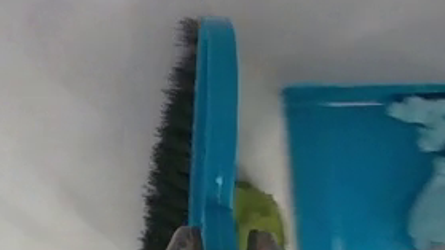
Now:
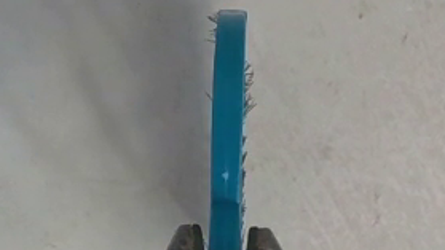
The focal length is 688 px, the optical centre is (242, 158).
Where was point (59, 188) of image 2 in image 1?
out of view
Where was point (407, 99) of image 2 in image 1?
out of view
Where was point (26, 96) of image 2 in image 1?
out of view
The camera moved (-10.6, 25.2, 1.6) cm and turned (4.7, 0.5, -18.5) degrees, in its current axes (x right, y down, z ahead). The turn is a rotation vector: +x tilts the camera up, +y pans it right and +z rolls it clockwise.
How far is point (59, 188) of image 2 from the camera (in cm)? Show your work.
Same point in image 1: out of view, so can't triangulate
Depth ≈ 26.3 cm
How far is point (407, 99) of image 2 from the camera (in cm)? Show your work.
Same point in image 1: out of view, so can't triangulate
Depth ≈ 27.3 cm
